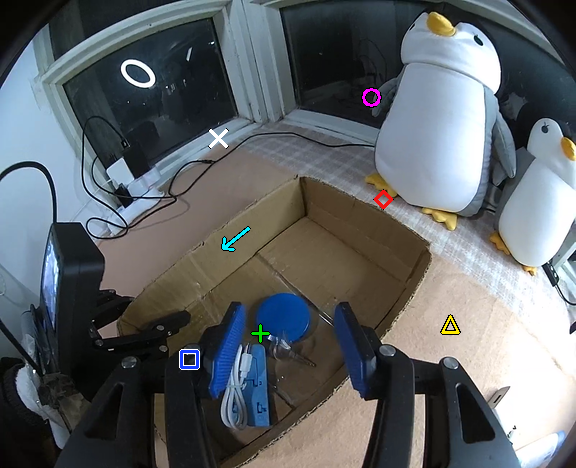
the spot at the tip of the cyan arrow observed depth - 224 millimetres
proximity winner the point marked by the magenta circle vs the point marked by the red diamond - the point marked by the red diamond
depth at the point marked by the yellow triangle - 177 millimetres
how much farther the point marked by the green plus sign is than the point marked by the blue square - 135 millimetres
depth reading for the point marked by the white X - 477 millimetres
